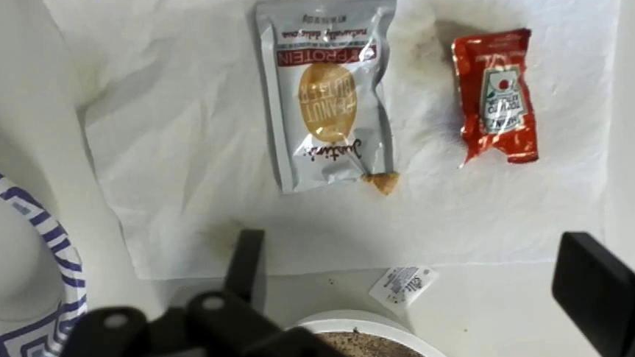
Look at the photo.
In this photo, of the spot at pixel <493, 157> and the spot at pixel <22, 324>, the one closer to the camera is the spot at pixel <493, 157>.
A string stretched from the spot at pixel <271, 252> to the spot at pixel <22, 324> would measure 17.9 cm.
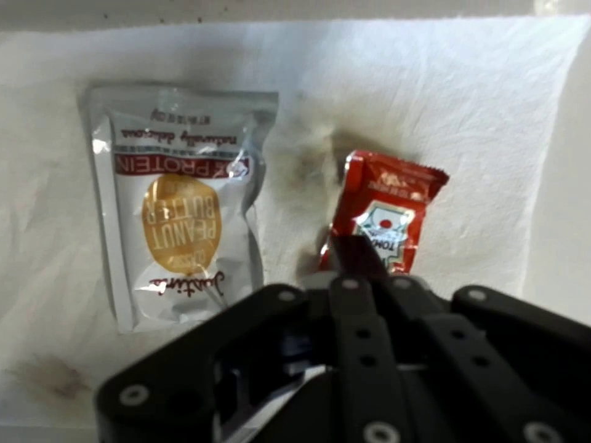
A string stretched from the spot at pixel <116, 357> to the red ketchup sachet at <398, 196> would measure 14.4 cm.
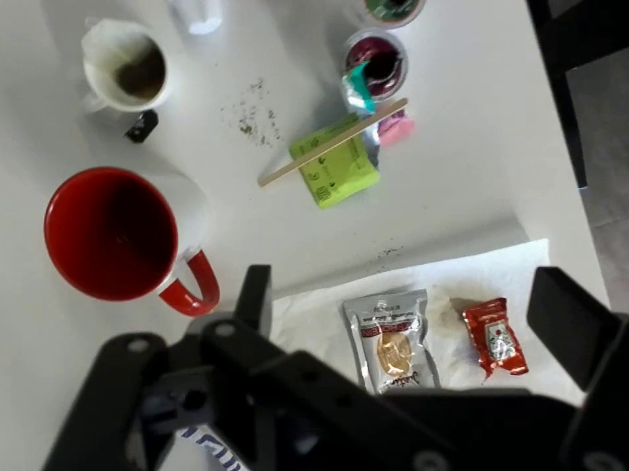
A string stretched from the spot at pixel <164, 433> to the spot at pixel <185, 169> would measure 32.1 cm.
